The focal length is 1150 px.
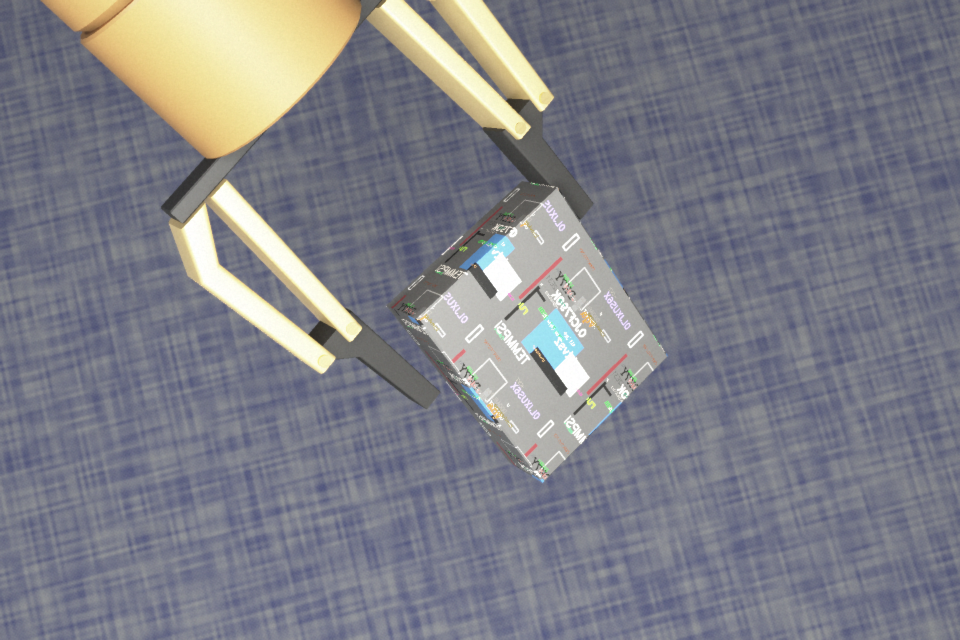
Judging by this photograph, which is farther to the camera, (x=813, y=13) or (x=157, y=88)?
(x=813, y=13)

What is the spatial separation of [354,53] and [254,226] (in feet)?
1.409

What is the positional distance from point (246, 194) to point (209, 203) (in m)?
0.391

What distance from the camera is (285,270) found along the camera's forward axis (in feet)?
1.284

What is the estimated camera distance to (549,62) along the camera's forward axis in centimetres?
78.5

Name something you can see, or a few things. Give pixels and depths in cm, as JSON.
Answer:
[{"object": "box", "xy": [530, 328], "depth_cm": 43.8}]

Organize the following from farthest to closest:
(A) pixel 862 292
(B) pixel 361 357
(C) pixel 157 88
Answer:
1. (A) pixel 862 292
2. (B) pixel 361 357
3. (C) pixel 157 88

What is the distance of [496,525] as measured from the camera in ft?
2.437

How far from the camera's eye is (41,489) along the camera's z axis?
745 millimetres

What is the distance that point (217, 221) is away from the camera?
2.524 feet

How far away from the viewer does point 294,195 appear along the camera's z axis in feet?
2.533

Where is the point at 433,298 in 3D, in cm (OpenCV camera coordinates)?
(-1.7, -0.8, 42.0)

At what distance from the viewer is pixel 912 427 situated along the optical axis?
752 millimetres

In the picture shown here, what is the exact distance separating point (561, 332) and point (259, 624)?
0.386 m

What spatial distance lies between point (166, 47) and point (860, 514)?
0.564 m

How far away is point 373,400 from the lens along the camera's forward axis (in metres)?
0.754

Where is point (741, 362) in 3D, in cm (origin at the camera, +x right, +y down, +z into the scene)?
(17.2, 2.8, 75.7)

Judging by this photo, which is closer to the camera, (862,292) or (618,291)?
(618,291)
